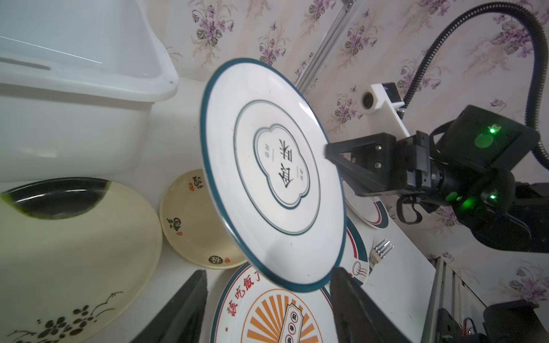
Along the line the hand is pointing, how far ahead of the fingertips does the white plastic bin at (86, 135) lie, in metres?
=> 0.122 metres
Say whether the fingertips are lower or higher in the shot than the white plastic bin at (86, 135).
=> lower
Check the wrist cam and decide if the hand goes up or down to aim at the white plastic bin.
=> up
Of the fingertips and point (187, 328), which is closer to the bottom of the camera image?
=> point (187, 328)
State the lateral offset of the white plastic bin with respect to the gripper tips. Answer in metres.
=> left: 0.177 metres
